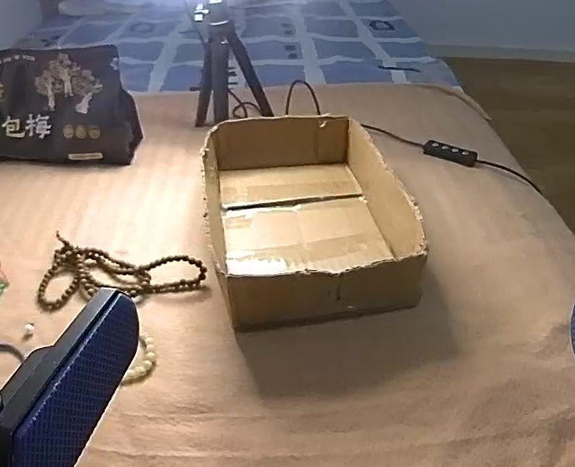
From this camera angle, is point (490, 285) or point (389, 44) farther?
point (389, 44)

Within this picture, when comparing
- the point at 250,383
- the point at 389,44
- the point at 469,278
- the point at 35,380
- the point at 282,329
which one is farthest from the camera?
the point at 389,44

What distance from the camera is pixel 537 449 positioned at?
1.027 ft

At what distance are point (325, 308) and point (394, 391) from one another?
8.6cm

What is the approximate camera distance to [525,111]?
149.4 centimetres

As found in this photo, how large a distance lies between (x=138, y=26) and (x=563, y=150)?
1179 mm

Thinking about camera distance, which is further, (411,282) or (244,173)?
(244,173)

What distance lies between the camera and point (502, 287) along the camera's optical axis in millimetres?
443

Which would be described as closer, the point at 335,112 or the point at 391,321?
the point at 391,321

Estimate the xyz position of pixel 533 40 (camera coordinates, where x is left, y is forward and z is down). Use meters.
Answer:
(-0.996, 1.821, -0.765)

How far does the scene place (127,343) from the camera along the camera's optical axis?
0.112m

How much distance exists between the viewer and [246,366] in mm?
389

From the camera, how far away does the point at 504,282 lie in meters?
0.447

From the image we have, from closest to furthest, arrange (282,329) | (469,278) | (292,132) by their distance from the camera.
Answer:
(282,329) < (469,278) < (292,132)

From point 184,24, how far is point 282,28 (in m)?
0.242

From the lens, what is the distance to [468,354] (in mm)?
388

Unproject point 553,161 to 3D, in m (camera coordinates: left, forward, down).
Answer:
(-0.711, 1.247, -0.176)

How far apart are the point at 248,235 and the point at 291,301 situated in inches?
5.11

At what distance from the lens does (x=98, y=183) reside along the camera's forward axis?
591mm

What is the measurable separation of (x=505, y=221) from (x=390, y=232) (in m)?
0.141

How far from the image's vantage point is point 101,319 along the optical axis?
102mm

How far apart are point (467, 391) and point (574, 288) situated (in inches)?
6.62

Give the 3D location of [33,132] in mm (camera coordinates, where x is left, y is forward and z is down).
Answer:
(332, 604, -117)
